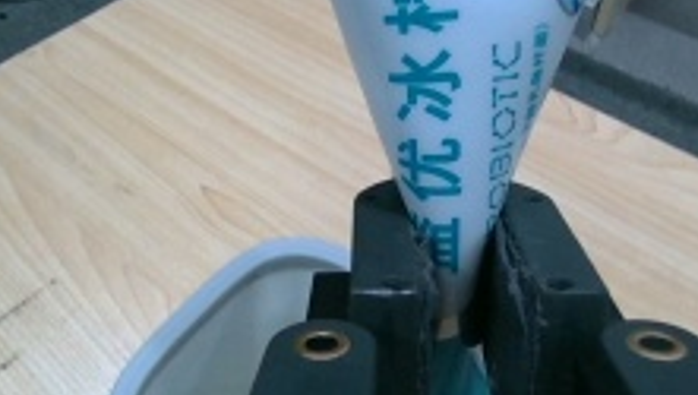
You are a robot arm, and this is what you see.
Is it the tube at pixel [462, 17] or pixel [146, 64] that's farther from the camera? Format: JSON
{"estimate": "pixel [146, 64]"}
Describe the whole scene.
A black gripper holds a white tube printed with teal characters above a light wood-grain surface. A pale grey, rounded-edged container sits on the surface below it, to the left of the jaws. Darker grey areas are visible beyond the surface at the top corners.
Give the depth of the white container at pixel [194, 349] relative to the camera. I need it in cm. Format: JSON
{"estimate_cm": 18}
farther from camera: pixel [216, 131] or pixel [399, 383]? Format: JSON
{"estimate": "pixel [216, 131]"}
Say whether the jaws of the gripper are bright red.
No, they are black.
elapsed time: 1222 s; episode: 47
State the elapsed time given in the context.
1222 s
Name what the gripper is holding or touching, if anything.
The gripper is holding a white tube with teal lettering between its black jaws.
